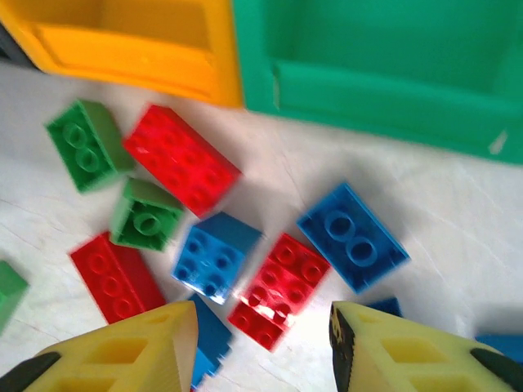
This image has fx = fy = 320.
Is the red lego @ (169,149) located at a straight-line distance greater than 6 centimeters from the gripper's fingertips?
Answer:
yes
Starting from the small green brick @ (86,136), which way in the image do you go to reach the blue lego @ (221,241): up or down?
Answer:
down
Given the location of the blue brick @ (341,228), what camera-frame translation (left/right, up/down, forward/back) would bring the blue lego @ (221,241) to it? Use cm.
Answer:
5.9 centimeters to the right / 0.6 centimeters up / 0.2 centimeters forward
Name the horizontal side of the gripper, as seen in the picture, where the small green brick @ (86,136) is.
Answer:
left
